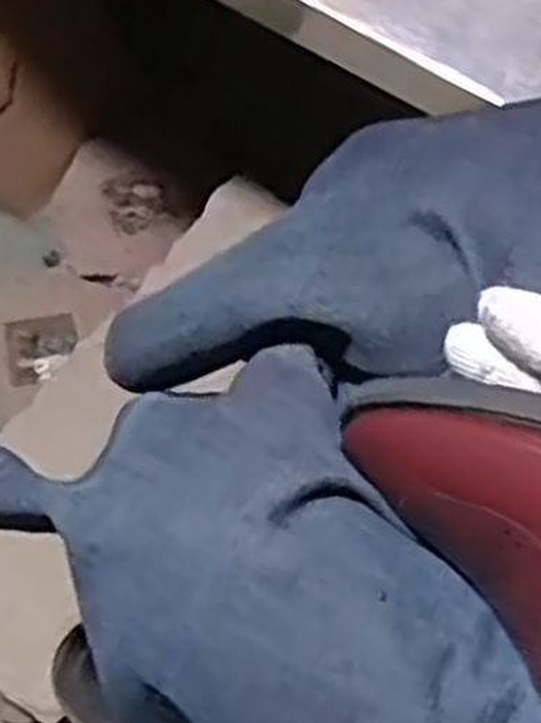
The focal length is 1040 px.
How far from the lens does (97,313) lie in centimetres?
121.5

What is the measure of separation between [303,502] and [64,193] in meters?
0.944

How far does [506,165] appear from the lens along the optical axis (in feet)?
1.305

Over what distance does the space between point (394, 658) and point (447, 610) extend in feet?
0.094

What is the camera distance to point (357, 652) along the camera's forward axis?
353 millimetres

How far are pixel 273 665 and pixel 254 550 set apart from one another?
40 millimetres

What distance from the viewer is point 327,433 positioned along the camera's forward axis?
1.268 feet

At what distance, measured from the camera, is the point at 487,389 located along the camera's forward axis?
0.355 meters

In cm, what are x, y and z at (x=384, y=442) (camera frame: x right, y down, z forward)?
(4.1, 2.9, 37.2)

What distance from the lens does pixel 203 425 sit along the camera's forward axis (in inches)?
15.69

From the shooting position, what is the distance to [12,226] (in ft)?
4.365

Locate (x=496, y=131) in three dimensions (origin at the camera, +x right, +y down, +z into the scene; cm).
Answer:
(9.2, -9.3, 42.2)

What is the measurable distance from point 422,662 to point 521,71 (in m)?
0.325

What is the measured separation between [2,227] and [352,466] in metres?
1.040

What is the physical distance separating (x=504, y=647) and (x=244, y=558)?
98 mm

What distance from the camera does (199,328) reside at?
45.8 centimetres

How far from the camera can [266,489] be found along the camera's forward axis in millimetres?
370

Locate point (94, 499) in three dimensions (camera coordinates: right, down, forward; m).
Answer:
(-0.067, 0.053, 0.399)
